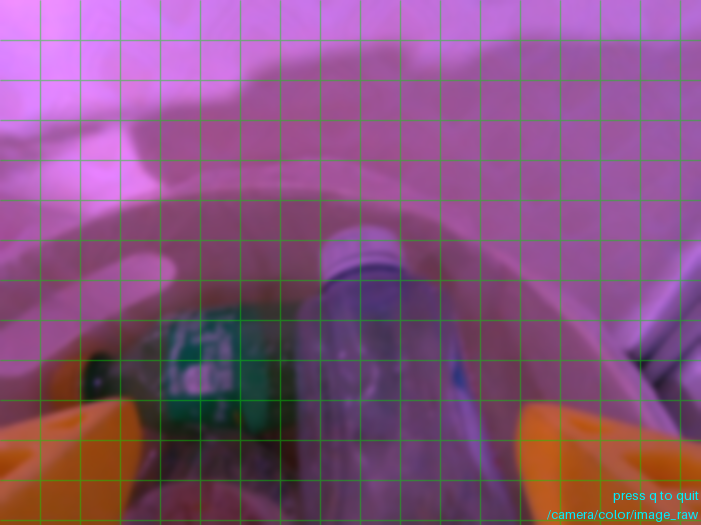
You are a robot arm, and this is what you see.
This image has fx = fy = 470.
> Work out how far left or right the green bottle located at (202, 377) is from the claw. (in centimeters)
left 5.0 centimetres
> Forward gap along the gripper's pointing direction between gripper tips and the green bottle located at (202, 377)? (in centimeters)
7.4 centimetres
